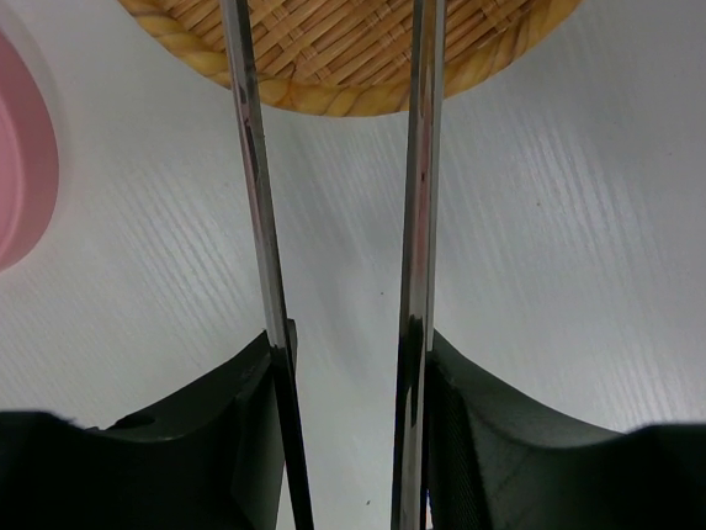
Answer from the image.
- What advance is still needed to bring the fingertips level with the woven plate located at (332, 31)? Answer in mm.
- 75 mm.
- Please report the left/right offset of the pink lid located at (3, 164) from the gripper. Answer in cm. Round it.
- Left by 13 cm.
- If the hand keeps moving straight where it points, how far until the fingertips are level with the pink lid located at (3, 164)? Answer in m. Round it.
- 0.06 m.
